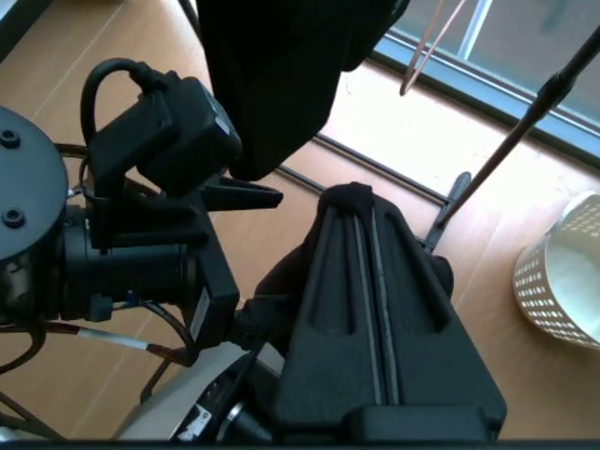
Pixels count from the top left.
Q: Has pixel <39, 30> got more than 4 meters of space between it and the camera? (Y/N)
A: N
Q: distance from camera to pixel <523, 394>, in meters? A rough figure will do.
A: 1.16
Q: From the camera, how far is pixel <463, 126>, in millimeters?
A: 1344
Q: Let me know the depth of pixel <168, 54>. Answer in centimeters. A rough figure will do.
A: 160
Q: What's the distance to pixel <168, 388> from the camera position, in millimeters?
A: 1035
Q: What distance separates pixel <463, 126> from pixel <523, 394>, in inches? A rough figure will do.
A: 35
